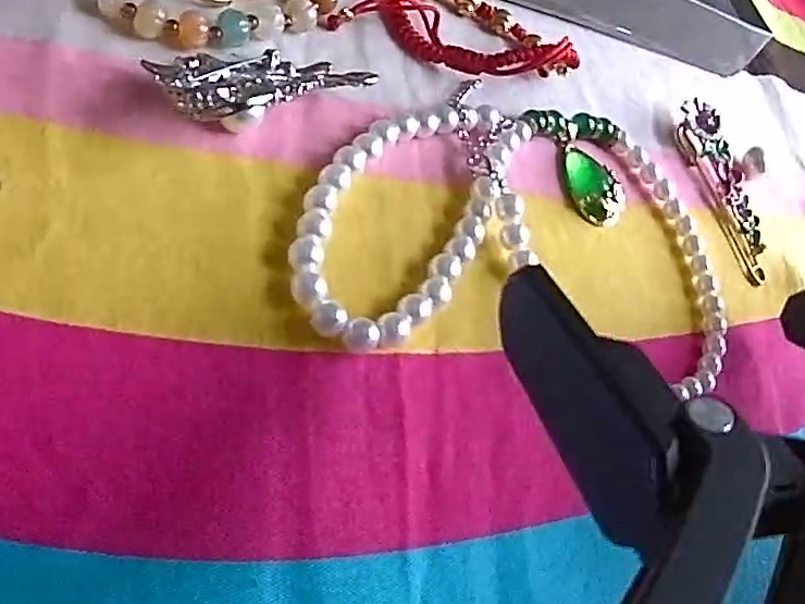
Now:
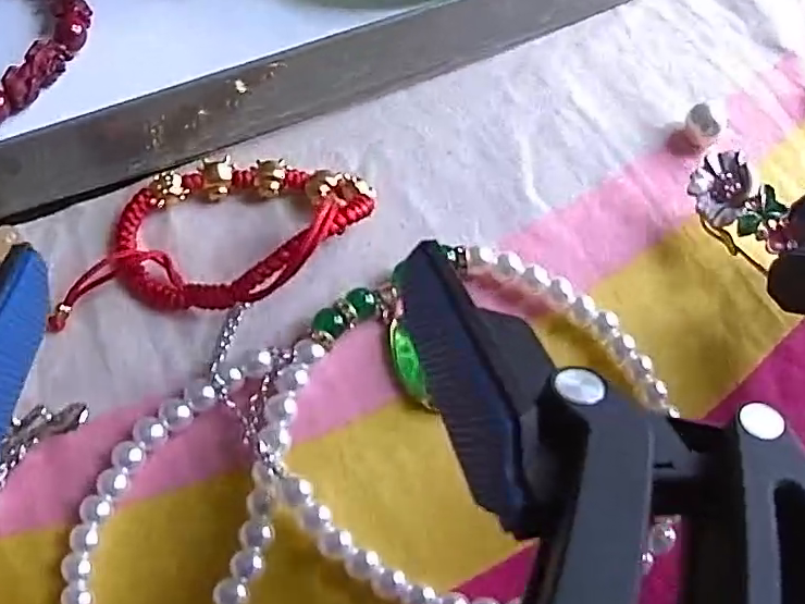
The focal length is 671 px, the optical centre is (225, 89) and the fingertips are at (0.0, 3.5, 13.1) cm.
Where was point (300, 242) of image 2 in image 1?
[532, 57]
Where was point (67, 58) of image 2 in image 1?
out of view
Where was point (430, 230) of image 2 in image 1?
[592, 111]
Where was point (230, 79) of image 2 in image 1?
out of view
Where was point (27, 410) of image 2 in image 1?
[310, 62]
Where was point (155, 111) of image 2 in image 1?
out of view
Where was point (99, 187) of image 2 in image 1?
out of view
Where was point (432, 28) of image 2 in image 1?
out of view
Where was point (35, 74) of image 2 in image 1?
out of view
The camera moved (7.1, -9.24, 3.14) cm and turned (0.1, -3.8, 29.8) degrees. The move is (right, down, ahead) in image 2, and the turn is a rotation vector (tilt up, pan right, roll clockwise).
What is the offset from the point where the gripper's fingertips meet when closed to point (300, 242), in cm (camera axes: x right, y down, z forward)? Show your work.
Match in image 1: (532, 57)
Lens distortion: large, but it has little effect on this depth
With the camera's turn undone = (532, 57) rotated by (-0.1, 3.8, -29.8) degrees = (527, -107)
Disparity in y = -107 - 242 = -349 px
Pixels from centre = -107 - 89 = -196 px
Depth = (focal length · move down - pixels from centre · move ahead) / disparity = (671 · (-9.24) - (-196) · 3.14) / (-349) = (-6200.04 - (-615.44)) / (-349) = -5584.6 / (-349) = 16.0 cm
Right of the camera = (x - centre x) · depth / focal length = (300 - 225) · 16.0 / 671 = 1.8 cm
Down from the camera = (y - centre y) · depth / focal length = (242 - 89) · 16.0 / 671 = 3.6 cm
Offset = (right, down, depth) - fingertips = (1.8, 3.6, 16.0) - (0.0, 3.5, 13.1) = (1.8, 0.1, 2.9) cm
Between the fingers? no
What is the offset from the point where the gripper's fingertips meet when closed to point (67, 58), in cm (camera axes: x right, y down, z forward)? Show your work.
Match in image 1: out of view, so can't triangulate
Depth by eye ≈ 20.8 cm
Right of the camera = (x - centre x) · depth / focal length = (67 - 225) · 20.8 / 671 = -4.9 cm
Down from the camera = (y - centre y) · depth / focal length = (58 - 89) · 20.8 / 671 = -1.0 cm
Offset = (right, down, depth) - fingertips = (-4.9, -1.0, 20.8) - (0.0, 3.5, 13.1) = (-4.9, -4.5, 7.7) cm
Between the fingers? no
